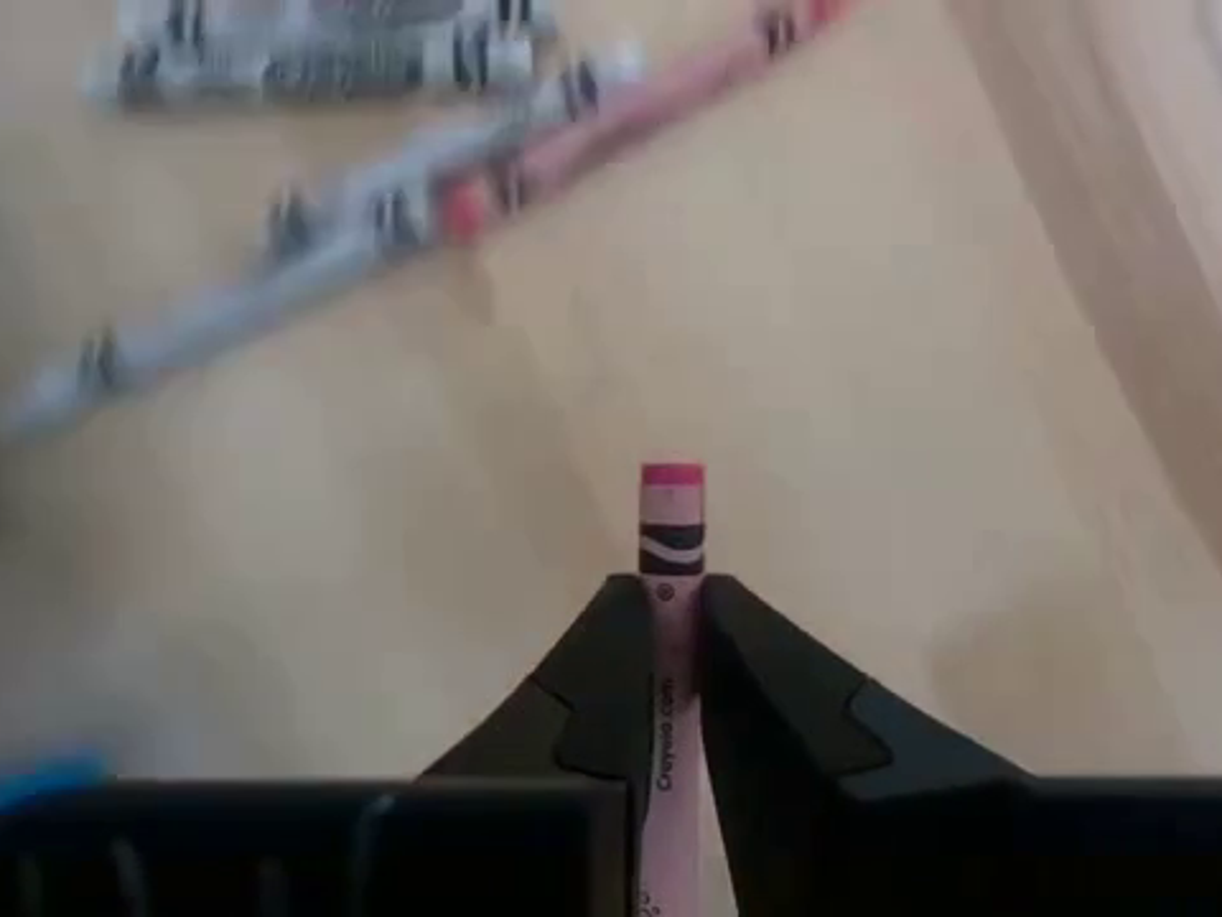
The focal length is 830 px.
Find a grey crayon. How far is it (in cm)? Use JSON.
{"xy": [128, 357], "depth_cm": 14.9}
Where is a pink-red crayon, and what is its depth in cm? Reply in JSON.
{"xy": [495, 192], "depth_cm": 15.5}
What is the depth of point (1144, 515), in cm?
17.0
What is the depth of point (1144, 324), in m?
0.168
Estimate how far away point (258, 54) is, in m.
0.147
